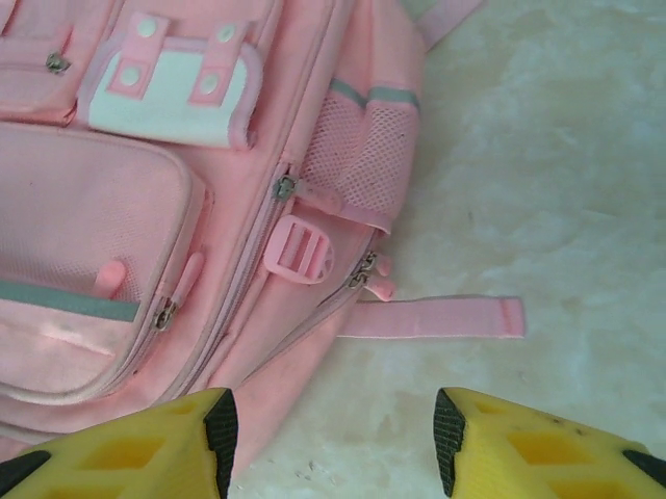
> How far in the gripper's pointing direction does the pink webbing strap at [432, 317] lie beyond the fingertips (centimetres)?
Looks like 17.1 cm.
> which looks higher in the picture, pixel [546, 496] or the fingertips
The fingertips are higher in the picture.
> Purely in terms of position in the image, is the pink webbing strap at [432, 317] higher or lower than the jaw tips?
In the image, the pink webbing strap at [432, 317] appears higher than the jaw tips.
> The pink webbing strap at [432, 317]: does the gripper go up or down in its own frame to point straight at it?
In the gripper's frame, pointing straight at the pink webbing strap at [432, 317] requires the gripper to move down.
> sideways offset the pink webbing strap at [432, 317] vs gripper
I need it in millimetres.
Roughly 70 mm to the right for the pink webbing strap at [432, 317].
